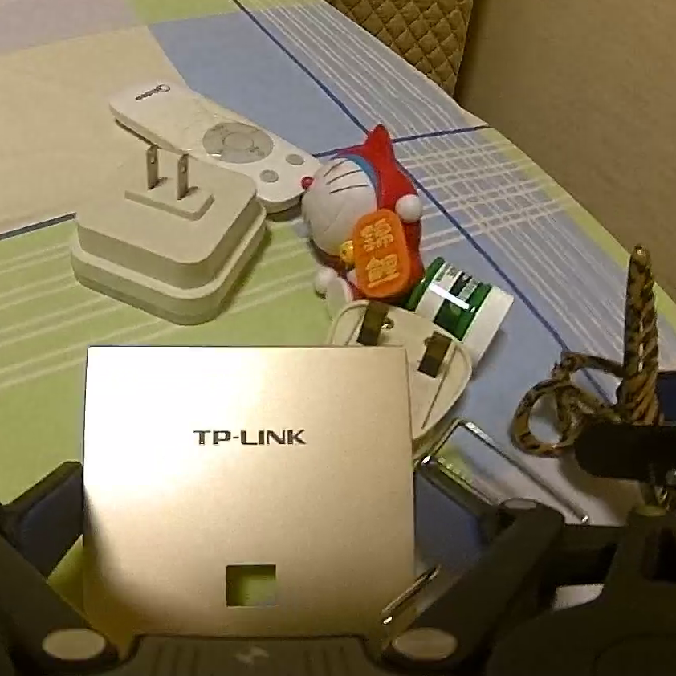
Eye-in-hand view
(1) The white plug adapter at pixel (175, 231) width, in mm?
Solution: 62 millimetres or so.
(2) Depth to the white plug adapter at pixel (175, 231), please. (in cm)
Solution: Approximately 20.7 centimetres.
